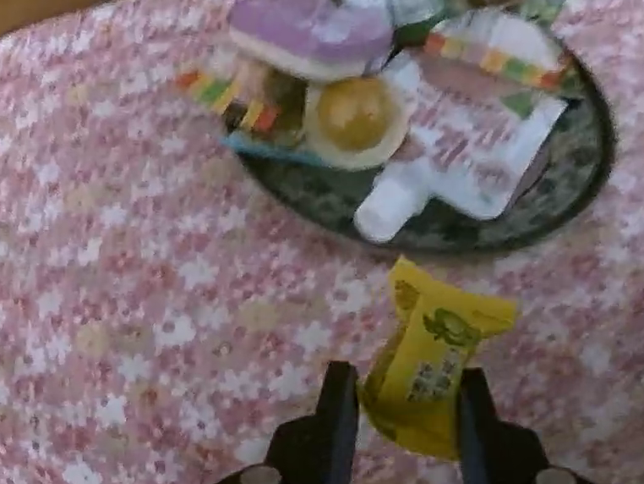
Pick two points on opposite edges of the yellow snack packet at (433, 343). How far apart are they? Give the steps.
Physical span ≈ 4.0 cm
Edges: (395, 442), (456, 288)
Apparent span = √((456 - 395)² + (442 - 288)²) = 166 px
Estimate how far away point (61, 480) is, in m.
0.130
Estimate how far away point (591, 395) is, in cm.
16.7
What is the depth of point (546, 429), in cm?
15.9
